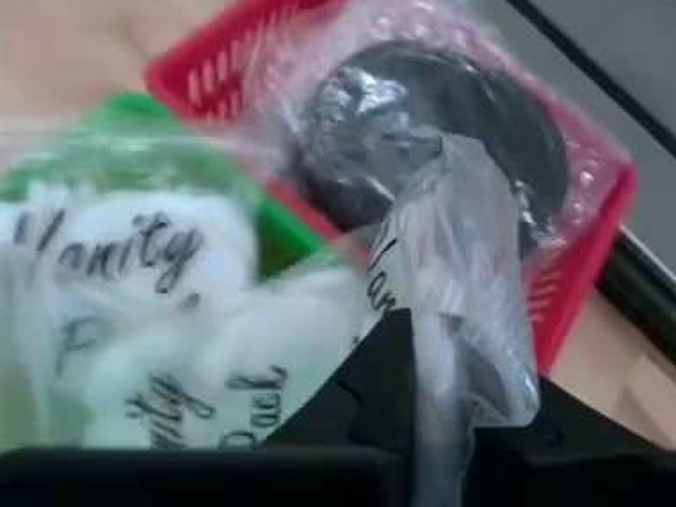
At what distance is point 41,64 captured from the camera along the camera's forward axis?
0.228 metres

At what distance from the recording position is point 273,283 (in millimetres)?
153

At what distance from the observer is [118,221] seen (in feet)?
0.464

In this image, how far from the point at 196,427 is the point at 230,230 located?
4.9 cm

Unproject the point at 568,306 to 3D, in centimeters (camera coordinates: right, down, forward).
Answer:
(7.8, 1.8, 19.2)

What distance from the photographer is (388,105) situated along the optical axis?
20.4cm

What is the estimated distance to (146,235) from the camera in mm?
142

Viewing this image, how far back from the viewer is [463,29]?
0.711 ft

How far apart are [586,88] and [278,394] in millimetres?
1782

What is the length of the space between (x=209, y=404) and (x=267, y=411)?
1.4 centimetres

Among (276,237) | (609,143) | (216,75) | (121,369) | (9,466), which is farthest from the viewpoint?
(609,143)

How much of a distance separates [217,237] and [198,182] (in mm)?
16

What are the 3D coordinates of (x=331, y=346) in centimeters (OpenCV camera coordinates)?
(-0.1, 2.3, 14.7)

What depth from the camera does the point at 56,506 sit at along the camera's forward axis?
0.037m

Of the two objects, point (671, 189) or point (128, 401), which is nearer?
point (128, 401)

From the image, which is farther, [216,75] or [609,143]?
[609,143]

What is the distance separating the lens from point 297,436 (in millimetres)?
62

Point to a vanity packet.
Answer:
(447, 257)
